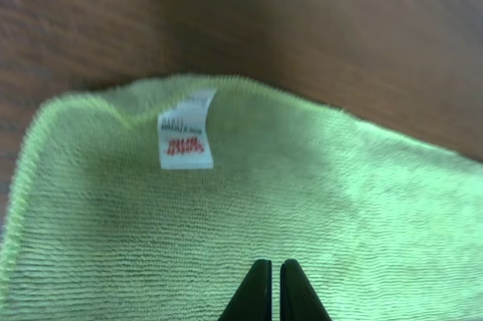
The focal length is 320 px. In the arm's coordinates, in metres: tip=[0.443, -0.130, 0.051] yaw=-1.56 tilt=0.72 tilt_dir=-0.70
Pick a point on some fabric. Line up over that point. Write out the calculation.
Fabric: pixel (137, 239)
Going straight down, the gripper lands at: (215, 247)
Offset right in the picture ≈ -0.032 m
Offset up in the picture ≈ 0.006 m
Picture right, in the arm's axes = (cos(yaw), sin(yaw)) = (cos(-1.56), sin(-1.56)) = (0.011, -1.000)
Picture up, in the arm's axes = (-sin(yaw), cos(yaw)) = (1.000, 0.011)
Move = offset right × picture right + offset up × picture up = -0.032 × (0.011, -1.000) + 0.006 × (1.000, 0.011) = (0.006, 0.032) m
Goal = tip + move = (0.443, -0.130) + (0.006, 0.032) = (0.449, -0.098) m
Length of the move = √(0.006² + 0.032²) = 0.033 m
Lined up to begin with (within 0.02 m)? 0.033 ≥ 0.02, so no
